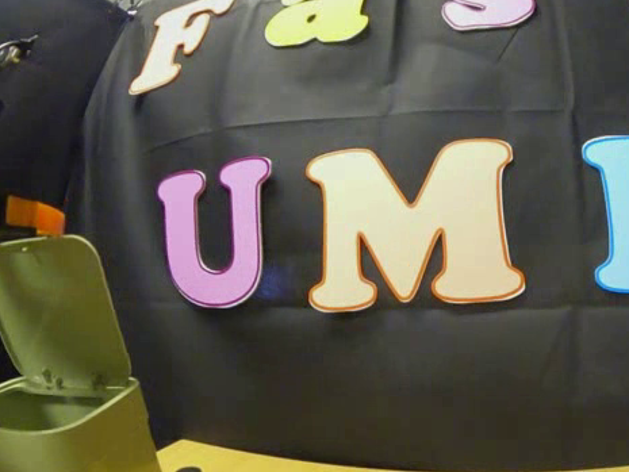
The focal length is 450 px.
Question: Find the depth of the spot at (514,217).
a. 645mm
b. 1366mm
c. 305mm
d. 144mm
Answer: a

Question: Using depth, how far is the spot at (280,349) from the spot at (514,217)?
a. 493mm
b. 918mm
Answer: a

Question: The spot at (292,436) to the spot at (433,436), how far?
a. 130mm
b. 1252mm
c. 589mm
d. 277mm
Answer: d

